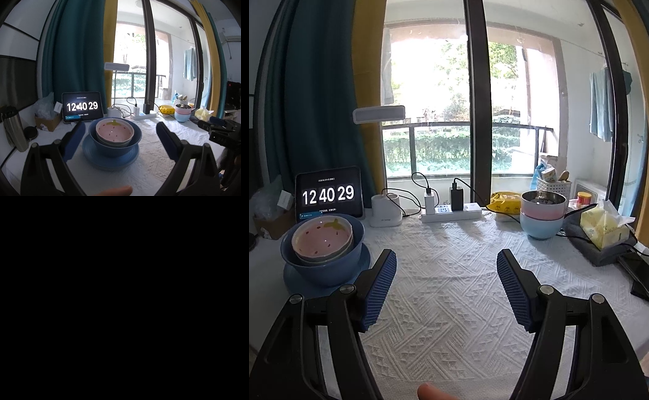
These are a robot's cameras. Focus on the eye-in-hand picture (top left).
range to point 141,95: 92.6 in.
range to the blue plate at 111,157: 9.7 in.
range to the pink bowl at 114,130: 13.0 in.
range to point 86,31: 18.0 in.
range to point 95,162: 8.2 in.
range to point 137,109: 23.1 in.
